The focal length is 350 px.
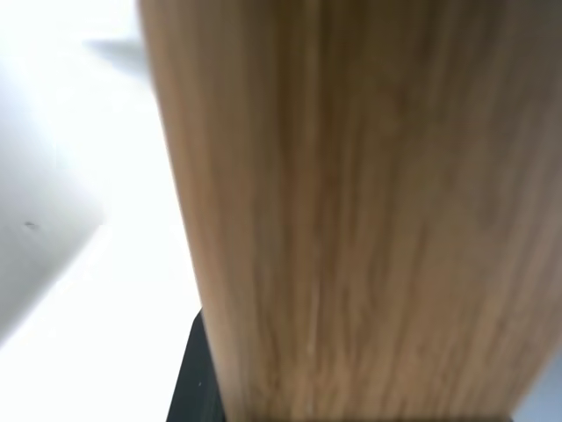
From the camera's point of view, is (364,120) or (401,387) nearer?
(364,120)

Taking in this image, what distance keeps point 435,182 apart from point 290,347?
39 mm

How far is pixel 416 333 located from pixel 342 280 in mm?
20

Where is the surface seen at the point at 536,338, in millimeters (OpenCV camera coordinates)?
(45, 22, 61)

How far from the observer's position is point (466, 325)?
0.061 meters

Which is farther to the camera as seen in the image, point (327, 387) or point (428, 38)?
point (327, 387)

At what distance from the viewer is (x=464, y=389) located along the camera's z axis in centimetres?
6.7

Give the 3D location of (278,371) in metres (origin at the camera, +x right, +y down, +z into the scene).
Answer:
(0.000, 0.031, 0.068)

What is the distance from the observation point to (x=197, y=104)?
49mm

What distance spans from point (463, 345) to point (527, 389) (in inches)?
0.71

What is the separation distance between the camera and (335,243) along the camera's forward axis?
0.172ft

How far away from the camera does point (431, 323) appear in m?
0.061

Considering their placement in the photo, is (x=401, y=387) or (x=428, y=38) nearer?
(x=428, y=38)

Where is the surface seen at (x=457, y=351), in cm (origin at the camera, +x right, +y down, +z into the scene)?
(3.3, 2.6, 6.4)

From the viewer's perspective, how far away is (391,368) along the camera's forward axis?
67mm

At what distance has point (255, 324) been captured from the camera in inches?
2.48

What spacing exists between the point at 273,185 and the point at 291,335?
0.029 m

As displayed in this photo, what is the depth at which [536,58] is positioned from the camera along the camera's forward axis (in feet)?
0.142

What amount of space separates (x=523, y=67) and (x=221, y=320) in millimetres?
61

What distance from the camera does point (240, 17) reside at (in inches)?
1.62

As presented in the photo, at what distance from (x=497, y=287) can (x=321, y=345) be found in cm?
3.2
